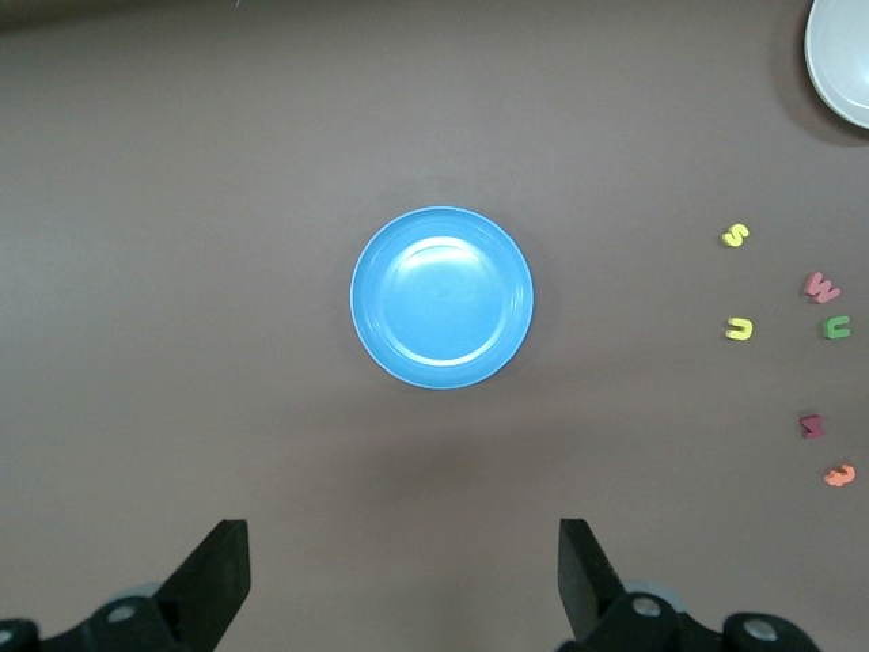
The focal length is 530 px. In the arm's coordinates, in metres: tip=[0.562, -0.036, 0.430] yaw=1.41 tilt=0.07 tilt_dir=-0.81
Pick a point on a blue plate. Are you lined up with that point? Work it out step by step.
Blue plate: at (441, 292)
Where the gripper would land: (445, 332)
Error right in the image ~ -0.003 m
Error up in the image ~ 0.044 m
Image right, in the arm's axes = (cos(yaw), sin(yaw)) = (cos(1.41), sin(1.41)) = (0.160, 0.987)
Image up, in the arm's axes = (-sin(yaw), cos(yaw)) = (-0.987, 0.160)
Move = error right * image right + error up * image up = -0.003 * (0.160, 0.987) + 0.044 * (-0.987, 0.160) = (-0.044, 0.004) m
Target = tip + move = (0.562, -0.036) + (-0.044, 0.004) = (0.518, -0.032) m
Length of the move = sqrt((-0.044)**2 + 0.004**2) = 0.044 m
Lined up (within 0.02 m)? 0.044 >= 0.02, so no
